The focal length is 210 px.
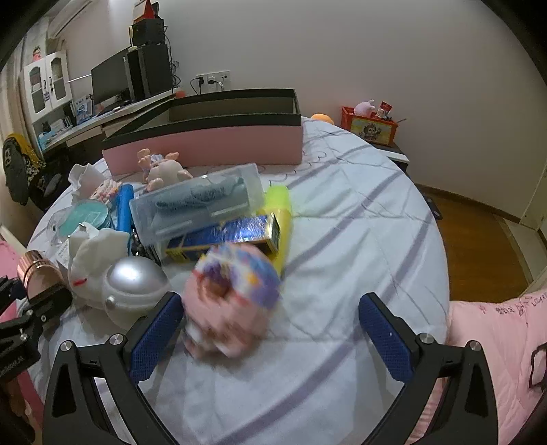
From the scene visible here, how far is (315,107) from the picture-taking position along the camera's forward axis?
3.835 ft

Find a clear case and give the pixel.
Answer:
(198, 205)

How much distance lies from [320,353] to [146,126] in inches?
16.69

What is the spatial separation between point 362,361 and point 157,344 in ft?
0.33

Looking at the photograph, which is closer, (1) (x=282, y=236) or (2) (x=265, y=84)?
(1) (x=282, y=236)

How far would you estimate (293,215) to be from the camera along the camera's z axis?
0.17 meters

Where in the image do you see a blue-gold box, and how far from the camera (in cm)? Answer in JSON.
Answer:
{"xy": [232, 236], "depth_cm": 12.4}

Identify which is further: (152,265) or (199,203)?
(199,203)

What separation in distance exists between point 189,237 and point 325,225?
3.90 inches

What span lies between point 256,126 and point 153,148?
0.434 ft

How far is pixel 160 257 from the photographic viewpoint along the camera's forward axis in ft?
0.45

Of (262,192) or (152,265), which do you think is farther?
(262,192)

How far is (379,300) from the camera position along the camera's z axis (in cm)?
9.4

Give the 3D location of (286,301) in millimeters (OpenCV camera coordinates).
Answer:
(10, 38, 116)

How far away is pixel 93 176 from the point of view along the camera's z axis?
0.18 meters

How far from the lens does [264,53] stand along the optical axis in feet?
3.08

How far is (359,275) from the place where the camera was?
0.12 meters

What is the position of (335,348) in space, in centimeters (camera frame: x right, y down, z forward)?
(3.5, 5.9, 9.4)

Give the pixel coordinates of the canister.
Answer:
(39,272)

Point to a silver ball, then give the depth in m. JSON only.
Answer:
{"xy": [133, 288], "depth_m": 0.088}

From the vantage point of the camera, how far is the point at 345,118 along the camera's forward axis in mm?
1060
